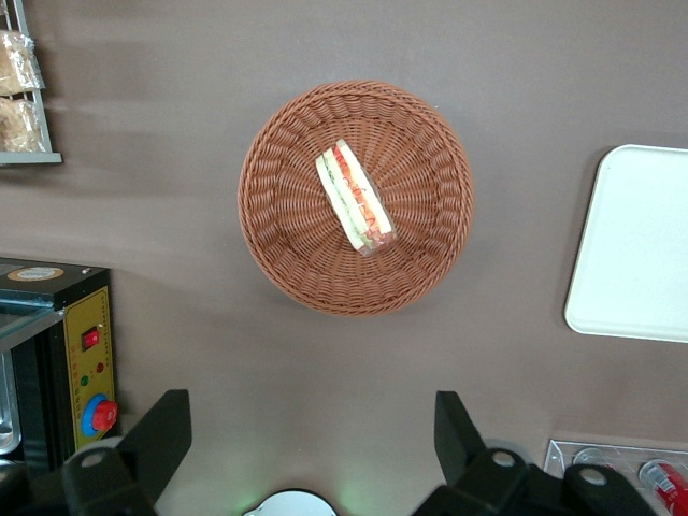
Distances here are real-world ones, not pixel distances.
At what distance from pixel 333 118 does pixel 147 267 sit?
0.343m

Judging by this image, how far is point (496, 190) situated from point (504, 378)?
288 mm

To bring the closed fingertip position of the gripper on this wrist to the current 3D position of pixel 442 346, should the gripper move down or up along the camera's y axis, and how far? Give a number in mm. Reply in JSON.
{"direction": "down", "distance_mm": 72}

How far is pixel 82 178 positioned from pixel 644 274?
2.624 feet

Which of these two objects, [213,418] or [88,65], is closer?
[88,65]

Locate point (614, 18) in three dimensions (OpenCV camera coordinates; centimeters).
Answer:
(32.4, -29.7, 50.3)

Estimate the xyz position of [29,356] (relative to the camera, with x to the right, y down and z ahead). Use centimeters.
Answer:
(-37.3, 10.9, 48.7)

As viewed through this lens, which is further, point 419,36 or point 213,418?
point 213,418

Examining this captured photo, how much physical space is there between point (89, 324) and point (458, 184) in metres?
0.523

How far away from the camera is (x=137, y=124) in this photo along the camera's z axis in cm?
55.6

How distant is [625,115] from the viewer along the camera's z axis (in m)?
0.532

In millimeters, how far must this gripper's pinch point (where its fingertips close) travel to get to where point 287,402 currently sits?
532

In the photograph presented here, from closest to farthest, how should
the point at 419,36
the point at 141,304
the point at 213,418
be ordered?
the point at 419,36
the point at 141,304
the point at 213,418

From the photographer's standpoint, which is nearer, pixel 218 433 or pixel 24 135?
pixel 24 135

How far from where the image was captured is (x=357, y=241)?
0.457 metres

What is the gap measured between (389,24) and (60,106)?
17.56 inches

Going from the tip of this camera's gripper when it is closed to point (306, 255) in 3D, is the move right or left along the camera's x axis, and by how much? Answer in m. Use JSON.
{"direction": "left", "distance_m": 0.044}

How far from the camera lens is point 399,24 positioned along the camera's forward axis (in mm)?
514

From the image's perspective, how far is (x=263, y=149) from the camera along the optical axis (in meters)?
0.512

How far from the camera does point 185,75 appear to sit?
53.8cm

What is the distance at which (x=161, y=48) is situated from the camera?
1.742 ft

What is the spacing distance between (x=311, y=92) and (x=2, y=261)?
0.505 meters

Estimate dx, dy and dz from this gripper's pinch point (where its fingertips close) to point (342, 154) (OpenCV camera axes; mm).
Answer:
(7, -186, 345)

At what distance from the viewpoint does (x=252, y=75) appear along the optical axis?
0.535 metres

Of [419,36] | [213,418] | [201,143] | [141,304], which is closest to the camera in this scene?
[419,36]

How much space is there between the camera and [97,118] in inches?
21.90

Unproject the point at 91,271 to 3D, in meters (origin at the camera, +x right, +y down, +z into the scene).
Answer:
(-0.359, 0.011, 0.584)
